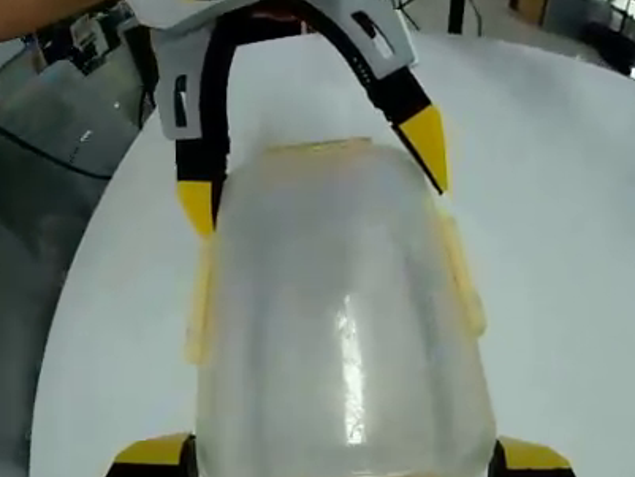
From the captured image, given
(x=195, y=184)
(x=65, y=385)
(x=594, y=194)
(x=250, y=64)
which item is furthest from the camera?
(x=250, y=64)

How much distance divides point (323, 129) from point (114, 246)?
22.9cm

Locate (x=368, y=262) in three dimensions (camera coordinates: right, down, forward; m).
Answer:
(0.020, 0.009, 0.133)

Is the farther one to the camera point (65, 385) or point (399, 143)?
point (399, 143)

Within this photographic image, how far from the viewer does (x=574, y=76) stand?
433 mm

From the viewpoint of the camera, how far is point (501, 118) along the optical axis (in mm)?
325

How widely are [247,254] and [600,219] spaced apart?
11.71 inches

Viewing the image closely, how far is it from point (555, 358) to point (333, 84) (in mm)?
375

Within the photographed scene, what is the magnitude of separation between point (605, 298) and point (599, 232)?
70 millimetres

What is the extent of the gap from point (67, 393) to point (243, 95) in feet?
1.26

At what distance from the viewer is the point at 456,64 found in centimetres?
42.6

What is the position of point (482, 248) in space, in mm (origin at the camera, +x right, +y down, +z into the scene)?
(116, 4, 219)

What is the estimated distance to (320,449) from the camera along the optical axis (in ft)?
0.31

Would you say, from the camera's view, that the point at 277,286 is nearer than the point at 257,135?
Yes

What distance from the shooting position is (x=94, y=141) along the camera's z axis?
35.9cm

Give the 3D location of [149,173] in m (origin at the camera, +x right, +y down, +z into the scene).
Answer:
(-0.182, -0.076, 0.330)

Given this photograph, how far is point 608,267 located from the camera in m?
0.20

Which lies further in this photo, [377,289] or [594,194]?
[594,194]

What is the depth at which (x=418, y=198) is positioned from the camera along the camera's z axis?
15.5 centimetres

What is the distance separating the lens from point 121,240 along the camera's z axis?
273mm

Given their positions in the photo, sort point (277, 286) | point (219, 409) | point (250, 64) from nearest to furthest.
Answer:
1. point (219, 409)
2. point (277, 286)
3. point (250, 64)

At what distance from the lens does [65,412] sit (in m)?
0.17

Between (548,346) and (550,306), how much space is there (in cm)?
3.0
